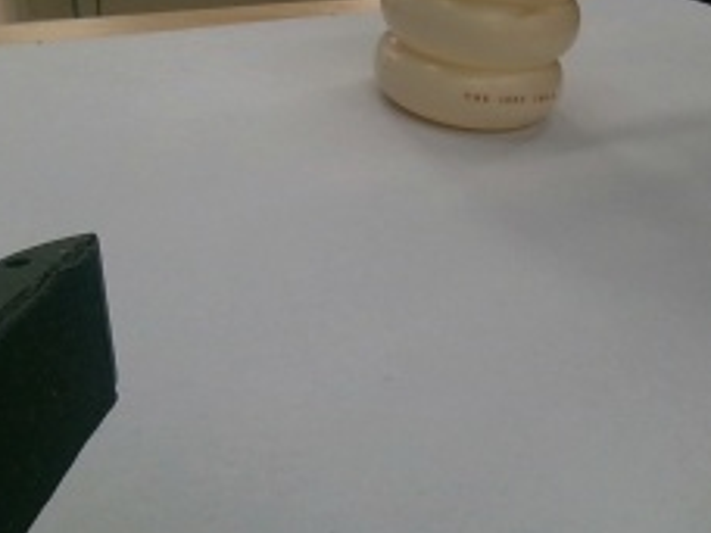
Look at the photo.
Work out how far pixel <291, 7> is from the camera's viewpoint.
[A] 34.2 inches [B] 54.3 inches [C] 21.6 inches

C

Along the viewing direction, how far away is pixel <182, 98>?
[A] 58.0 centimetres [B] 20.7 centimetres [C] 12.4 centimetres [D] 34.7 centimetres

D

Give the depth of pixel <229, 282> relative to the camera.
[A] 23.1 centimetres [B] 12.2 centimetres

A

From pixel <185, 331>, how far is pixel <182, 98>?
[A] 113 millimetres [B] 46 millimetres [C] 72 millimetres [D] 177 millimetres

D

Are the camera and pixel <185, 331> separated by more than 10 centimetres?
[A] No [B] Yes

B

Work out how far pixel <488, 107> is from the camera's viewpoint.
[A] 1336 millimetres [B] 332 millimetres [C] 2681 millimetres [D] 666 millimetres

B

